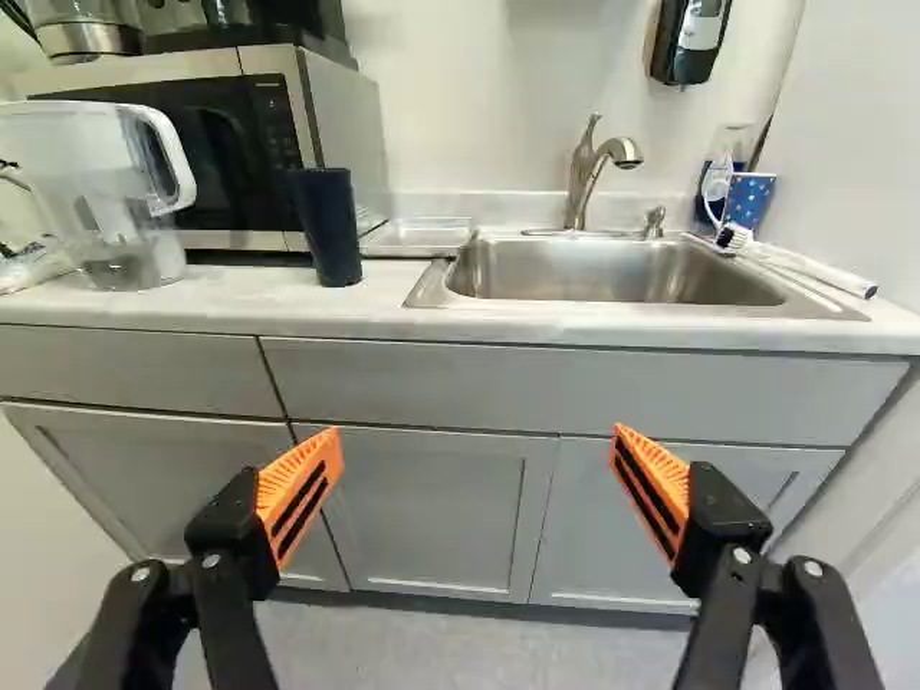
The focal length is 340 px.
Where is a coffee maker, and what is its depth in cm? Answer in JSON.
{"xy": [177, 25], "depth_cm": 54.7}
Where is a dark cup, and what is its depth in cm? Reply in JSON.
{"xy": [321, 190], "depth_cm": 48.0}
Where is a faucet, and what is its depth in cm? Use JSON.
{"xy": [590, 158], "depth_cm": 77.6}
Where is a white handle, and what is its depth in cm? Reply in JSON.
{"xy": [187, 187], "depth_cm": 50.6}
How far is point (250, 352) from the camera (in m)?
0.502
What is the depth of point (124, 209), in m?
0.496
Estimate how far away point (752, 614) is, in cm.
9.0
